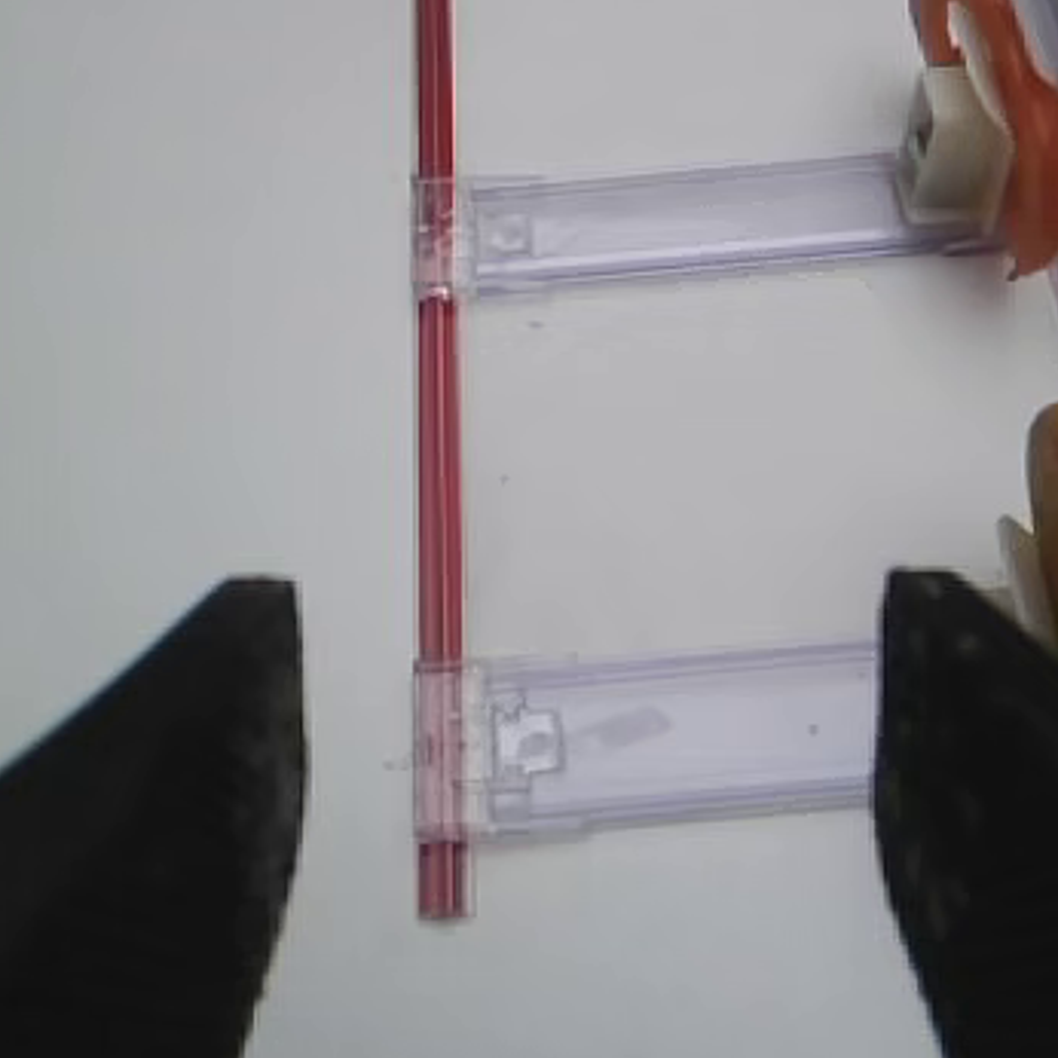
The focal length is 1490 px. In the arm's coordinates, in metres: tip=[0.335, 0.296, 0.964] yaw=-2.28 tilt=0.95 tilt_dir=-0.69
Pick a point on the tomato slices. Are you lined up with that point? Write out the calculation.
Tomato slices: pixel (1044, 184)
Where the gripper would land if it went straight down: (604, 1056)
Error right in the image ≈ 0.105 m
Error up in the image ≈ 0.176 m
Image right, in the arm's axes = (cos(yaw), sin(yaw)) = (cos(-2.28), sin(-2.28)) = (-0.651, -0.759)
Image up, in the arm's axes = (-sin(yaw), cos(yaw)) = (0.759, -0.651)
Move = error right × image right + error up × image up = 0.105 × (-0.651, -0.759) + 0.176 × (0.759, -0.651) = (0.065, -0.194) m
Target = tip + move = (0.335, 0.296) + (0.065, -0.194) = (0.400, 0.102) m
Length of the move = √(0.065² + (-0.194)²) = 0.205 m
Lined up (within 0.02 m)? 0.205 ≥ 0.02, so no
